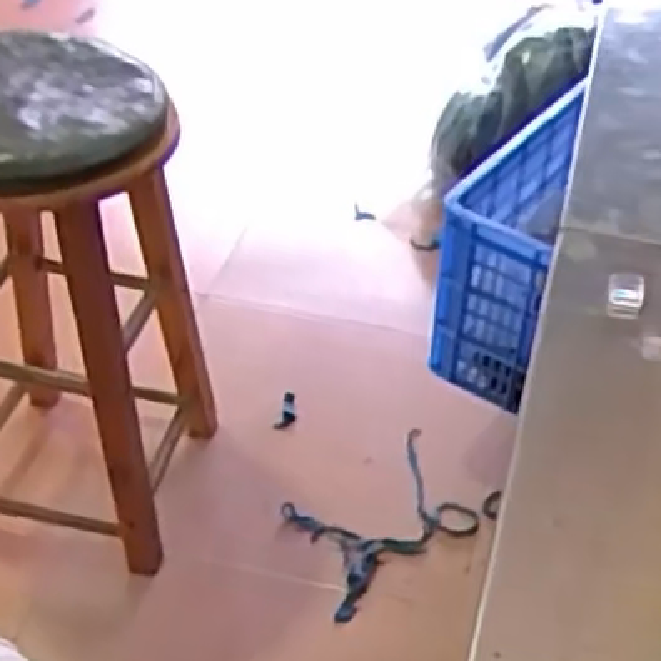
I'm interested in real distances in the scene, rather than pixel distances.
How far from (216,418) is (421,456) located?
31.2 cm

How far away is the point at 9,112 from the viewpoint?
3.700 feet

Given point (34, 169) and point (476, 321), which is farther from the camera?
point (476, 321)

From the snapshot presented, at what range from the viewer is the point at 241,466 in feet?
5.31

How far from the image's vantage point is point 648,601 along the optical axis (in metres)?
0.41

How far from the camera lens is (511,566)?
434 millimetres

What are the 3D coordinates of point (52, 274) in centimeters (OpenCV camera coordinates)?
(-36.0, -7.2, 145.6)

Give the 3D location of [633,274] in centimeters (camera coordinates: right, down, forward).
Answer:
(15.4, -2.9, 55.3)

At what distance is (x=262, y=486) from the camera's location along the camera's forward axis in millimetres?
1575

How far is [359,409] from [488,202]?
412 millimetres

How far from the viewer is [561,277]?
56.7 centimetres

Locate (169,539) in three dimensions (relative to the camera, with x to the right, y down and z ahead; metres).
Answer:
(-0.219, 0.286, 1.509)

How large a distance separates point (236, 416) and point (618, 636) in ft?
4.32

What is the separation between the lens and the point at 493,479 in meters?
1.57

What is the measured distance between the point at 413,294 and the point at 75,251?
103.6cm

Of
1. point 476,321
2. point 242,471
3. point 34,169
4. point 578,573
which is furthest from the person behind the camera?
point 242,471

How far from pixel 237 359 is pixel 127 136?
70.5cm

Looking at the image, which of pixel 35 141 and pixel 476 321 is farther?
pixel 476 321

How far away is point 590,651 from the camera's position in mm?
395

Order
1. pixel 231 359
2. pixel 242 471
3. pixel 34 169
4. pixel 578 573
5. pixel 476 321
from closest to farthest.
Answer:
pixel 578 573 → pixel 34 169 → pixel 476 321 → pixel 242 471 → pixel 231 359

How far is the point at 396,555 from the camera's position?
146.2 cm

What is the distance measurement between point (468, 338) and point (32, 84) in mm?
617

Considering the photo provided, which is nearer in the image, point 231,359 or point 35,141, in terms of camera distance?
point 35,141
